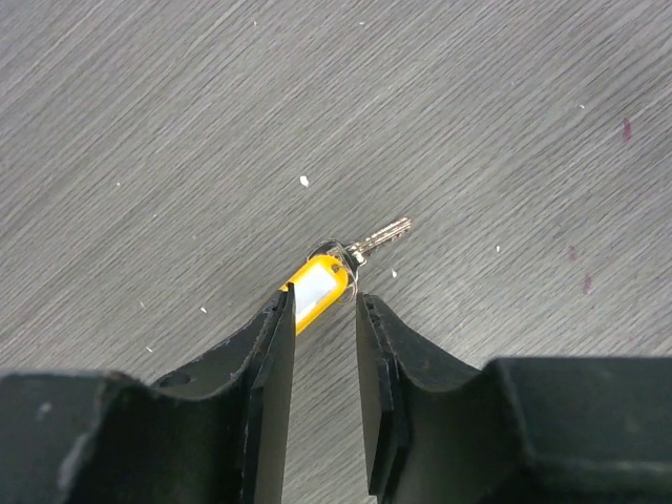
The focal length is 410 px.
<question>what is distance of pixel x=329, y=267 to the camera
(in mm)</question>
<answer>Roughly 187 mm.</answer>
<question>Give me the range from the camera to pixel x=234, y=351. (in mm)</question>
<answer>Roughly 91 mm.</answer>
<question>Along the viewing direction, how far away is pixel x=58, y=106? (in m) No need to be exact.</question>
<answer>Its depth is about 0.21 m.</answer>
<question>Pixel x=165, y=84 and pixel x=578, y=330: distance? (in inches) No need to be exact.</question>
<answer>Around 9 in, point to point.</answer>
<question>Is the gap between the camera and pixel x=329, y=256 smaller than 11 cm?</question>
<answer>No.</answer>
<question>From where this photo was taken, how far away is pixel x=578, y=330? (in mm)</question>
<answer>The depth is 185 mm.</answer>
